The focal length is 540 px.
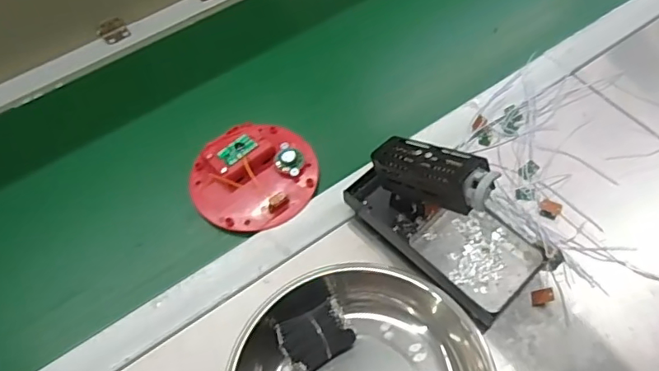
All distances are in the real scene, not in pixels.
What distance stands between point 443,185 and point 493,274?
10.5 cm

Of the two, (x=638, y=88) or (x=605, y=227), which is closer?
(x=605, y=227)

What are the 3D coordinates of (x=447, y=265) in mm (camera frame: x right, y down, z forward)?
(99, 67, 454)

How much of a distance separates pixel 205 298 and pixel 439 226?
0.21 metres

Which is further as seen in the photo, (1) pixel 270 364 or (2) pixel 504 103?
(2) pixel 504 103

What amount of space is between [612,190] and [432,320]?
0.769 feet

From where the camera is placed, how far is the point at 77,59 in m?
0.63

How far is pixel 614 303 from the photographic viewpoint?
0.44m

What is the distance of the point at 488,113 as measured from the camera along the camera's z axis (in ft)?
1.81

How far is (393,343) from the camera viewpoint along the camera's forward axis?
17.09 inches

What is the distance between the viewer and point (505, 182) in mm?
510

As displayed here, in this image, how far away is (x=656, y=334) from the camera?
0.43m

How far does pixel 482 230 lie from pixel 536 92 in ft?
0.61

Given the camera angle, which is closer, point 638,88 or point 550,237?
point 550,237

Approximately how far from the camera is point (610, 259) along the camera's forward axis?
46.5 cm

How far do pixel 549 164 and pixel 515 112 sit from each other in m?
0.07

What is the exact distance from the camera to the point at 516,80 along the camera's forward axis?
1.893ft

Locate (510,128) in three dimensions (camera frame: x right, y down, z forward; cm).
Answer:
(18.2, -5.8, 54.3)

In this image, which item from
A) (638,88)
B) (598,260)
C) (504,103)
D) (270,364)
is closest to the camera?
(270,364)

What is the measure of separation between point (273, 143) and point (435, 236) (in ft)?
0.59

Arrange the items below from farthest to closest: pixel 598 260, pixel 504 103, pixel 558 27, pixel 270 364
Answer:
1. pixel 558 27
2. pixel 504 103
3. pixel 598 260
4. pixel 270 364

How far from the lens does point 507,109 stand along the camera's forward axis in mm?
554

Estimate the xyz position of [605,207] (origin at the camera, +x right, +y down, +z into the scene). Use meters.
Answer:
(0.252, 0.020, 0.493)
